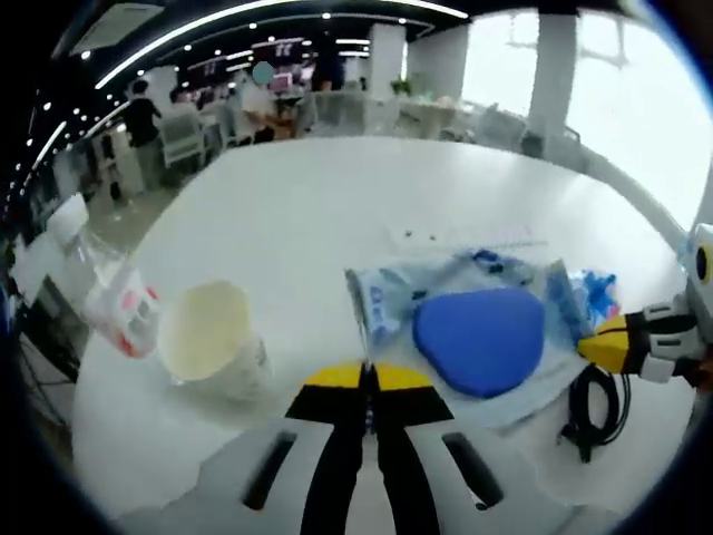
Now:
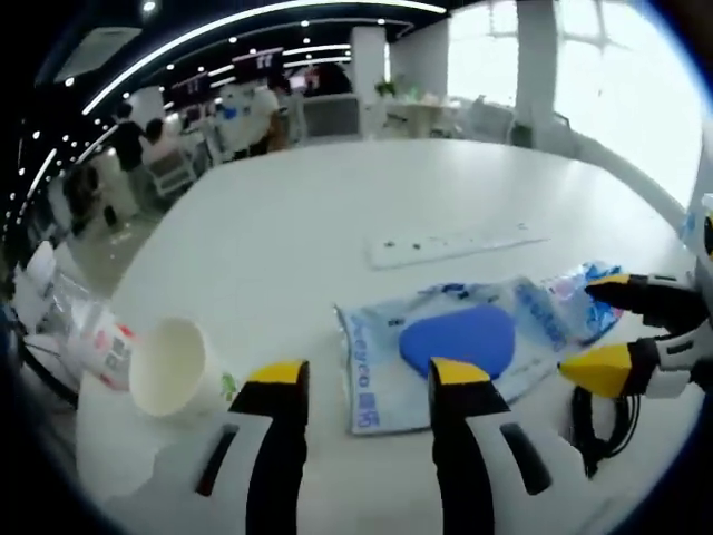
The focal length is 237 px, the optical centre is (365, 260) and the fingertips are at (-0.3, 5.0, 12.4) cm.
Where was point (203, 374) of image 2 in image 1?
[244, 339]
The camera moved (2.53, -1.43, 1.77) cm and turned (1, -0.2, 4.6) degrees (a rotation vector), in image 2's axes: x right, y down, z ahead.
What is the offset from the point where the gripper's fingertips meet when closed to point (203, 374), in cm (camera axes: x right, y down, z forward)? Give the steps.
Same point in image 1: (244, 339)
Lens distortion: too large to triangulate
Depth by eye ≈ 9.8 cm
Right of the camera ≈ -9.0 cm
Down from the camera ≈ 6.4 cm
Offset = (right, down, depth) - fingertips = (-9.0, 6.4, 9.8) - (-0.3, 5.0, 12.4) = (-8.7, 1.4, -2.6) cm
Is that point where the fingertips would close? no
